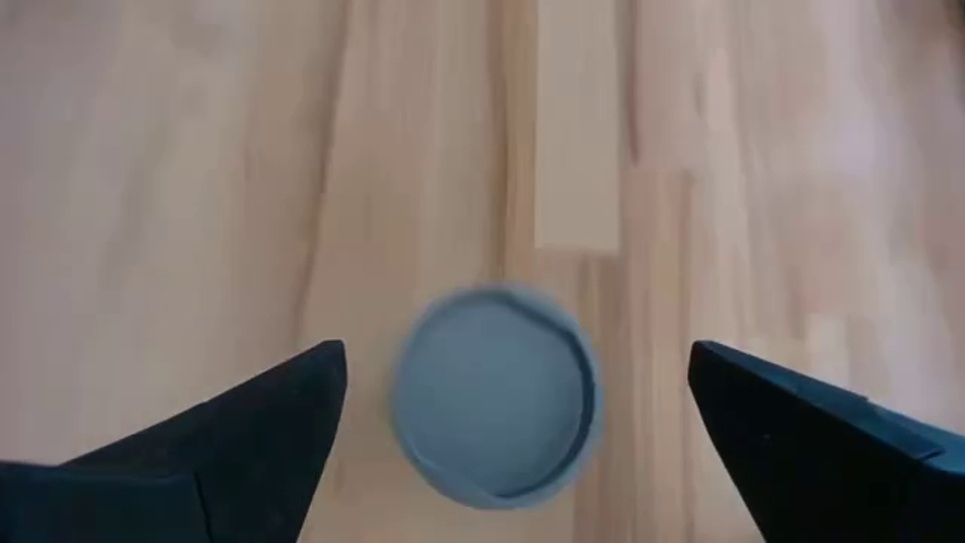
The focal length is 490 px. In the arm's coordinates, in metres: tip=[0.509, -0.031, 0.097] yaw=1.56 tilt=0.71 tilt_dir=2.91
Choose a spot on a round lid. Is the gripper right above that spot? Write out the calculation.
Round lid: at (496, 394)
Spot straight below the gripper: (485, 381)
Offset right in the picture ~ 0.003 m
Offset up in the picture ~ -0.004 m
Picture right, in the arm's axes = (cos(yaw), sin(yaw)) = (cos(1.56), sin(1.56)) = (0.011, 1.000)
Picture up, in the arm's axes = (-sin(yaw), cos(yaw)) = (-1.000, 0.011)
Move = offset right * picture right + offset up * picture up = 0.003 * (0.011, 1.000) + (-0.004) * (-1.000, 0.011) = (0.004, 0.003) m
Goal = tip + move = (0.509, -0.031) + (0.004, 0.003) = (0.513, -0.028) m
Length of the move = sqrt(0.004**2 + 0.003**2) = 0.005 m
Lined up (within 0.02 m)? 0.005 < 0.02, so yes
